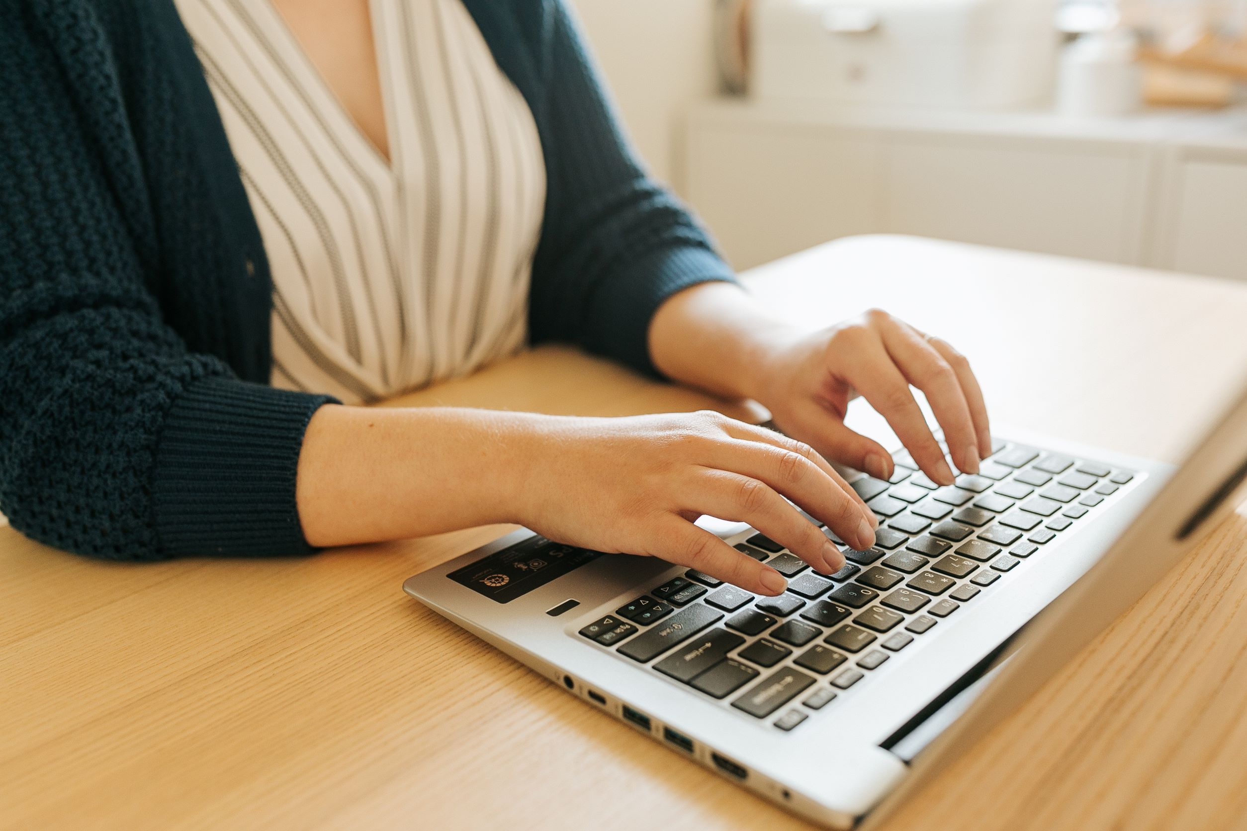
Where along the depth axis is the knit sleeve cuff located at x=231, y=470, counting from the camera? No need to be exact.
0.81 metres.

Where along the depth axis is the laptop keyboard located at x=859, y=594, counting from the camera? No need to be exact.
0.71 metres.

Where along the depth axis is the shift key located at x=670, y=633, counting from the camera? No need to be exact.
0.69 metres.

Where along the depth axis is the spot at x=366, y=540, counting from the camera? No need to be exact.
0.81 metres.

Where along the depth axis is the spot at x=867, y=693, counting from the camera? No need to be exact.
0.65 metres.

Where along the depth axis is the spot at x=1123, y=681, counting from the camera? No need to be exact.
0.68 metres.

